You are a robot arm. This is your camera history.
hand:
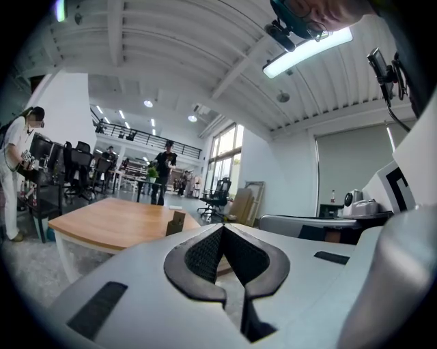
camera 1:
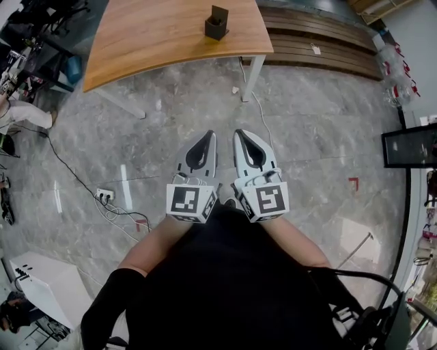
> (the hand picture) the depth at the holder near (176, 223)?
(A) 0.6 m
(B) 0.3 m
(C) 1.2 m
A
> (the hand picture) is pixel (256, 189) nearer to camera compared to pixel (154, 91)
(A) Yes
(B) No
A
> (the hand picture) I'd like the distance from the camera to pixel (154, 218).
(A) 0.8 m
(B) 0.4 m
A
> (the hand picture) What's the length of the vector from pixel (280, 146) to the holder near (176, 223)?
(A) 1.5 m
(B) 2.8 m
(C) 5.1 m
B
